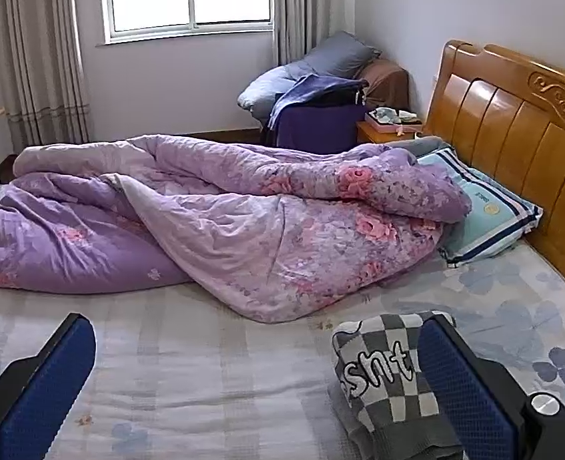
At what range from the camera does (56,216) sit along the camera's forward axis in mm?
1278

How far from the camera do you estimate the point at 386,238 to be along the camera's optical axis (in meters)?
1.150

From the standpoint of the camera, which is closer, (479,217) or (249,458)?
(249,458)

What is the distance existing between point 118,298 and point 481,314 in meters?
1.039

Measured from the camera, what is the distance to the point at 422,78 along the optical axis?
7.559ft

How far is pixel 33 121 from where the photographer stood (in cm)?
297.4

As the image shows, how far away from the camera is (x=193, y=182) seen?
1551 millimetres

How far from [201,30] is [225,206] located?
2.441m

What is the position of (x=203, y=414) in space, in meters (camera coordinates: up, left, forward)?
(-0.399, 0.164, 0.811)

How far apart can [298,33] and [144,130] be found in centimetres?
152.5

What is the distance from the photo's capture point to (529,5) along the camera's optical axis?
125.5 cm

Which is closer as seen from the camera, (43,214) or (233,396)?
(233,396)

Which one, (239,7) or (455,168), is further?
(239,7)

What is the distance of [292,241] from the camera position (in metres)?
1.172

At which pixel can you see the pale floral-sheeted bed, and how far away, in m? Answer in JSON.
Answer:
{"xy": [201, 444], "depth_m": 0.749}

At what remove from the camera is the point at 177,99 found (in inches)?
127.12

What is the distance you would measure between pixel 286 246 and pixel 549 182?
3.102ft

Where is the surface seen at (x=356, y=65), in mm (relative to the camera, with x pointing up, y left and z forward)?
(1105, -516, 2613)
